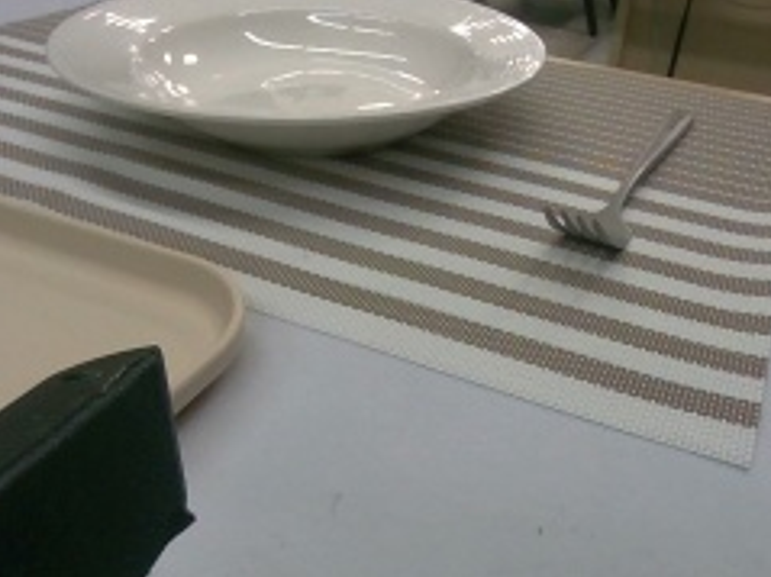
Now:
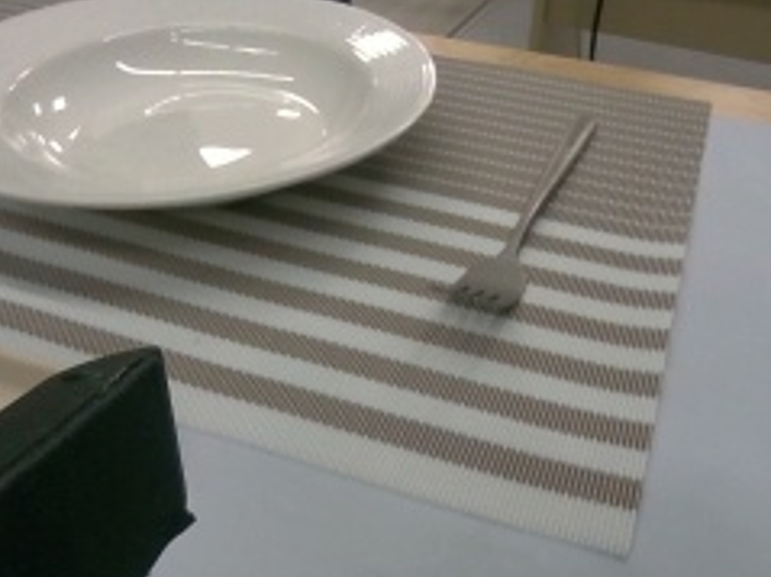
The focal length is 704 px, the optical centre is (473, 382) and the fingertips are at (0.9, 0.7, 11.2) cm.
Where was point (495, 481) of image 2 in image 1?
[606, 393]
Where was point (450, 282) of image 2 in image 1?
[553, 229]
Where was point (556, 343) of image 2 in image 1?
[662, 285]
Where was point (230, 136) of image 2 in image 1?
[343, 99]
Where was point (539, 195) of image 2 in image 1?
[639, 168]
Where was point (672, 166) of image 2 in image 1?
out of view
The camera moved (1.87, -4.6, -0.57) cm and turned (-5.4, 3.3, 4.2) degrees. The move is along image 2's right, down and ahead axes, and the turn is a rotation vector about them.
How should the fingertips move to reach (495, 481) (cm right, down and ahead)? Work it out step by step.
Same point in image 1: (606, 393)
Lens distortion: small
With the camera's turn undone = (606, 393) rotated by (5.4, -3.3, -4.2) degrees = (563, 319)
Shift in y = 319 - 481 = -162 px
Pixels from centre = 319 - 382 = -63 px
Depth = (focal length · move down - pixels from centre · move ahead) / shift = (704 · (-4.6) - (-63) · (-0.57)) / (-162) = (-3238.4 - 35.91) / (-162) = -3274.31 / (-162) = 20.2 cm
Right of the camera = (x - centre x) · depth / focal length = (495 - 473) · 20.2 / 704 = 0.6 cm
Down from the camera = (y - centre y) · depth / focal length = (481 - 382) · 20.2 / 704 = 2.8 cm
Offset = (right, down, depth) - fingertips = (0.6, 2.8, 20.2) - (0.9, 0.7, 11.2) = (-0.3, 2.1, 9.0) cm
If I closed now, would that point be between the fingertips? no
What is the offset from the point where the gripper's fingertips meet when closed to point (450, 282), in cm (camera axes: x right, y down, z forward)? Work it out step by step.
Same point in image 1: (553, 229)
Lens distortion: small
With the camera's turn undone = (553, 229) rotated by (5.4, -3.3, -4.2) degrees = (500, 155)
Shift in y = 155 - 282 = -127 px
Pixels from centre = 155 - 382 = -227 px
Depth = (focal length · move down - pixels from centre · move ahead) / shift = (704 · (-4.6) - (-227) · (-0.57)) / (-127) = (-3238.4 - 129.39) / (-127) = -3367.79 / (-127) = 26.5 cm
Right of the camera = (x - centre x) · depth / focal length = (450 - 473) · 26.5 / 704 = -0.9 cm
Down from the camera = (y - centre y) · depth / focal length = (282 - 382) · 26.5 / 704 = -3.8 cm
Offset = (right, down, depth) - fingertips = (-0.9, -3.8, 26.5) - (0.9, 0.7, 11.2) = (-1.8, -4.5, 15.3) cm
If I closed now, would that point be between the fingertips? no
